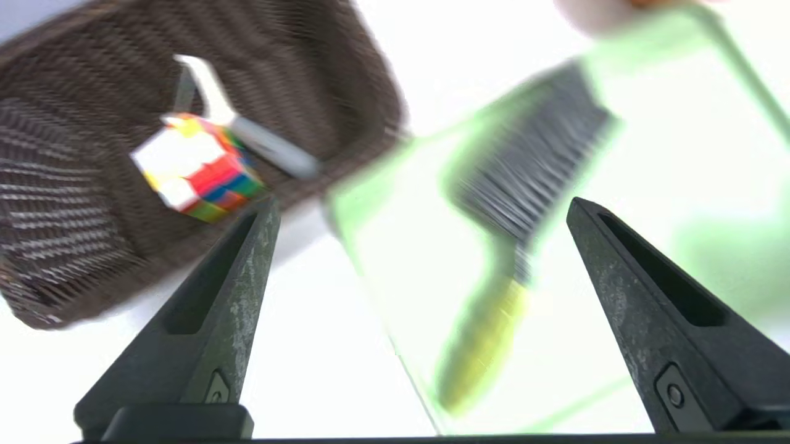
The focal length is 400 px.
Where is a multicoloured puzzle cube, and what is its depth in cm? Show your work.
Position in the image: (190, 161)
Endpoints: (164, 127), (233, 209)
Apparent span = √((233 - 164)² + (209 - 127)²) = 107 px
Real span ≈ 7.9 cm
Distance = focal length · real span / apparent span = 400 · 7.9 / 107 = 29.5 cm
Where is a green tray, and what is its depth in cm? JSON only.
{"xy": [687, 171], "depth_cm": 34.2}
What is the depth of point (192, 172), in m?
0.29
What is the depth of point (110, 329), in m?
0.36
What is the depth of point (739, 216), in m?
0.33
